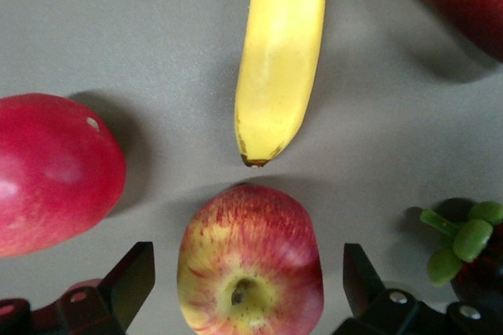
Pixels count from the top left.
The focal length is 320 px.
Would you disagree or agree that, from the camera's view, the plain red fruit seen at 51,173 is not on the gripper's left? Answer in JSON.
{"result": "disagree"}
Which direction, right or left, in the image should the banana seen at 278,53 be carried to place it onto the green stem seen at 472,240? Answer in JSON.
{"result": "right"}
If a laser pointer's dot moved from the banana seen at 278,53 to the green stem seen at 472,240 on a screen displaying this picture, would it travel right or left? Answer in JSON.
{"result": "right"}
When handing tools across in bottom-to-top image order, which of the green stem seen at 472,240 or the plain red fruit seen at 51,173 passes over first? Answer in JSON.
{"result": "the green stem"}
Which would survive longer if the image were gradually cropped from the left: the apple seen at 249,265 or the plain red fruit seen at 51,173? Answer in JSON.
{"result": "the apple"}
